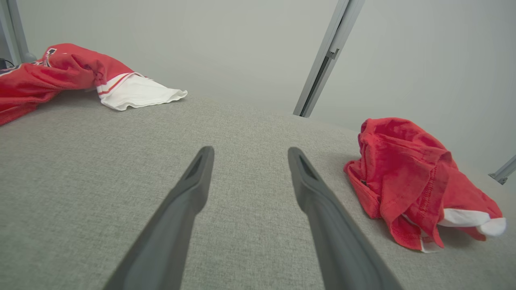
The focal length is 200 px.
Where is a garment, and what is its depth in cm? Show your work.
Location: (402, 168)
Opposite edges: (385, 221), (453, 159)
Size in the image = sqrt((453 - 385)^2 + (221 - 159)^2) = 92 px
Real size ≈ 9.9 cm
Depth = focal length * real size / size in the image = 200 * 9.9 / 92 = 21.5 cm
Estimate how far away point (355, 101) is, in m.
0.748
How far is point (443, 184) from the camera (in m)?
0.198
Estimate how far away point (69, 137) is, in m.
0.224
